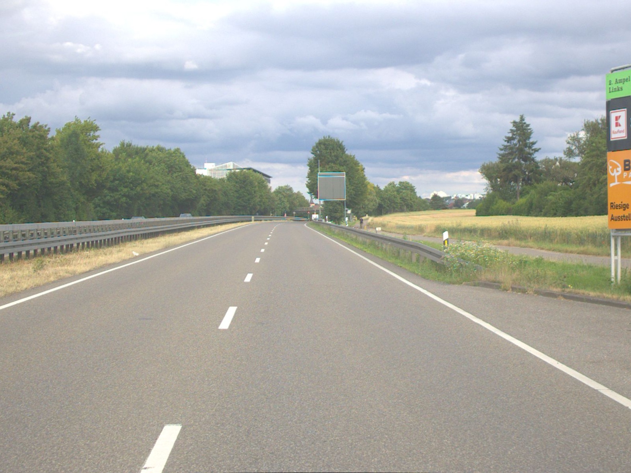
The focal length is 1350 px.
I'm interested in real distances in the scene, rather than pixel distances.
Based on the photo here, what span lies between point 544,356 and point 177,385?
4510mm

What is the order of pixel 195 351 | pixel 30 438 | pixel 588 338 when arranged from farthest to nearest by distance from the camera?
pixel 588 338 > pixel 195 351 > pixel 30 438

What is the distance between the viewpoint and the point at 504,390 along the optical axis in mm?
11941

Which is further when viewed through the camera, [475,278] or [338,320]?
[475,278]

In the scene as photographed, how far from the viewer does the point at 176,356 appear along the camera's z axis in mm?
14450

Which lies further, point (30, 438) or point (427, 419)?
point (427, 419)

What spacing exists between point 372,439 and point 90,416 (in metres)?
2.29

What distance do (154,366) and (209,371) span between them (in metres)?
0.74

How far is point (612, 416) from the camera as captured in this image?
10.3 metres

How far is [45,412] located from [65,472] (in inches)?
100

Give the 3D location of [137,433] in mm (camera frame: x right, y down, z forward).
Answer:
(-1257, 1382, 9547)

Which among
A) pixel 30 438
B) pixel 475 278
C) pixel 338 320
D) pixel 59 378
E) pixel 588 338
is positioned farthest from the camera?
pixel 475 278

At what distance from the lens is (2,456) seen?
8.62 metres

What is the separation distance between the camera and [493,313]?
67.3ft

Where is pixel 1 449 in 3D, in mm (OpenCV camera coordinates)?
(-2046, 1379, 8818)

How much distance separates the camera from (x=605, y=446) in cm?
905

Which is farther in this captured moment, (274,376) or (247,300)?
(247,300)

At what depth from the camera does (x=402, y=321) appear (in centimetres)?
1940

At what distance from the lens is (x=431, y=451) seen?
879 cm

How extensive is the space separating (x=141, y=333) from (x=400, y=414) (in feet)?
23.4

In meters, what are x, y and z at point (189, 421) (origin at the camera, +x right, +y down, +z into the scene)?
(-0.94, 1.38, 10.15)

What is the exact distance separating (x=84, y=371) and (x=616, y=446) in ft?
19.0

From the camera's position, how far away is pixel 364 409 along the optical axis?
1071cm
